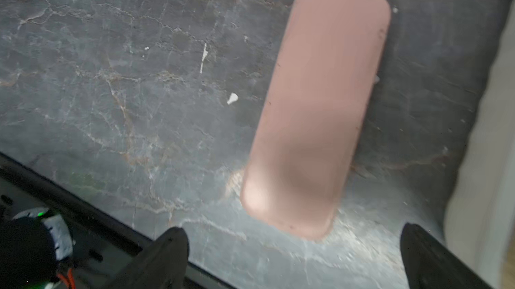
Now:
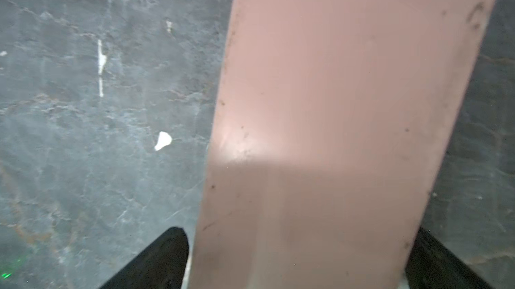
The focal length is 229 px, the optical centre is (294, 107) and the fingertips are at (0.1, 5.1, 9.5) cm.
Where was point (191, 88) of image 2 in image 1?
[253, 69]
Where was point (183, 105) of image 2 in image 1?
[247, 79]
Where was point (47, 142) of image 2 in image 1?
[161, 98]
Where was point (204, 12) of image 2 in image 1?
[265, 32]
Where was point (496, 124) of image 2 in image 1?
[406, 91]
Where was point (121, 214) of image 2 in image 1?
[199, 143]
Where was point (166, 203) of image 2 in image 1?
[228, 135]
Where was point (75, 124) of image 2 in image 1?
[181, 88]
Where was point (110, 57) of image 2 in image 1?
[210, 52]
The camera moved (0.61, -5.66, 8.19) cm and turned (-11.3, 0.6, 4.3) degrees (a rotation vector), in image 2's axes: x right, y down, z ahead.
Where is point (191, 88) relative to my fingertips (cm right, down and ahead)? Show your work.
Same point in image 1: (253, 69)
Lens distortion: small
With the camera's turn undone = (253, 69) rotated by (11.3, -0.6, -4.3) degrees = (244, 24)
Disparity in y = 24 - 88 = -64 px
Pixels from centre = 24 - 107 = -83 px
Depth = (focal length × move down - pixels from centre × move ahead) / disparity = (229 × (-5.66) - (-83) × 8.19) / (-64) = (-1296.14 - (-679.77)) / (-64) = -616.37 / (-64) = 9.6 cm
Right of the camera = (x - centre x) × depth / focal length = (191 - 294) × 9.6 / 229 = -4.3 cm
Down from the camera = (y - centre y) × depth / focal length = (88 - 107) × 9.6 / 229 = -0.8 cm
Offset = (right, down, depth) - fingertips = (-4.3, -0.8, 9.6) - (0.1, 5.1, 9.5) = (-4.4, -5.9, 0.1) cm
Between the fingers? no
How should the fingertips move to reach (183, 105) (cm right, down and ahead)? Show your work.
Same point in image 1: (247, 79)
Lens distortion: small
With the camera's turn undone = (247, 79) rotated by (11.3, -0.6, -4.3) degrees = (239, 35)
Disparity in y = 35 - 105 = -70 px
Pixels from centre = 35 - 107 = -72 px
Depth = (focal length × move down - pixels from centre × move ahead) / disparity = (229 × (-5.66) - (-72) × 8.19) / (-70) = (-1296.14 - (-589.68)) / (-70) = -706.46 / (-70) = 10.1 cm
Right of the camera = (x - centre x) × depth / focal length = (183 - 294) × 10.1 / 229 = -4.9 cm
Down from the camera = (y - centre y) × depth / focal length = (105 - 107) × 10.1 / 229 = -0.1 cm
Offset = (right, down, depth) - fingertips = (-4.9, -0.1, 10.1) - (0.1, 5.1, 9.5) = (-5.0, -5.2, 0.6) cm
Between the fingers? no
